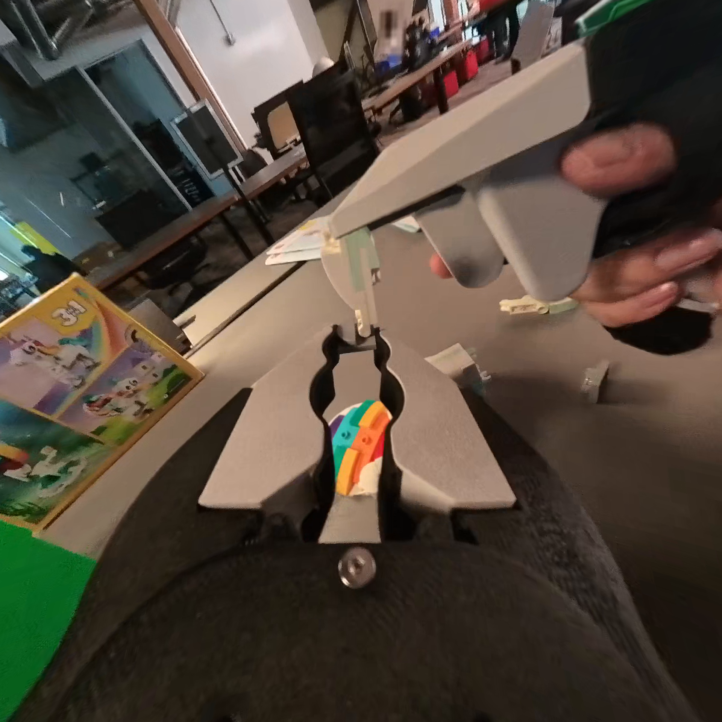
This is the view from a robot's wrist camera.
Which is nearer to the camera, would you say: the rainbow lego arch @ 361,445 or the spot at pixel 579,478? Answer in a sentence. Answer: Of the spot at pixel 579,478 and the rainbow lego arch @ 361,445, the one nearer the lens is the spot at pixel 579,478.
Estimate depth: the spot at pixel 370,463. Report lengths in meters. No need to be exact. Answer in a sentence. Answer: Judging by eye, the spot at pixel 370,463 is 0.16 metres from the camera.
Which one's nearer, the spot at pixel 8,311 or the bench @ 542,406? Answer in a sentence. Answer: Weighing the spot at pixel 8,311 against the bench @ 542,406 for camera distance, the nearer is the bench @ 542,406.
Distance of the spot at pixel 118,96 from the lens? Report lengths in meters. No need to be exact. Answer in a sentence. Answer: The spot at pixel 118,96 lies at roughly 4.38 metres from the camera.
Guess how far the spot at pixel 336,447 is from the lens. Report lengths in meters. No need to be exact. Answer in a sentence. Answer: The camera depth at the spot at pixel 336,447 is 0.19 metres.
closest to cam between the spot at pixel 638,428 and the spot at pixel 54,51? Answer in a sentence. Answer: In the comparison between the spot at pixel 638,428 and the spot at pixel 54,51, the closer to the camera is the spot at pixel 638,428.
